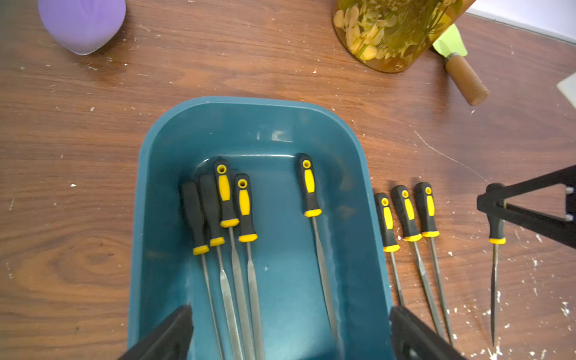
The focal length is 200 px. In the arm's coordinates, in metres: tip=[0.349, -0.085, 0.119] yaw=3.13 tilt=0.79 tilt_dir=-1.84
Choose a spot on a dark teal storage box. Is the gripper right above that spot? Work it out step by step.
Dark teal storage box: at (256, 131)
Spot straight below the gripper: (261, 284)
Offset right in the image ≈ -0.013 m
Offset up in the image ≈ 0.127 m
Image right, in the arm's axes = (cos(yaw), sin(yaw)) = (cos(3.13), sin(3.13)) = (-1.000, 0.012)
Image up, in the arm's axes = (-sin(yaw), cos(yaw)) = (-0.012, -1.000)
Move = offset right × image right + offset up × image up = -0.013 × (-1.000, 0.012) + 0.127 × (-0.012, -1.000) = (0.011, -0.127) m
Target = tip + move = (0.349, -0.085) + (0.011, -0.127) = (0.360, -0.212) m
Distance to move = √(0.011² + (-0.127)²) = 0.127 m
Lined up (within 0.02 m)? 0.127 ≥ 0.02, so no
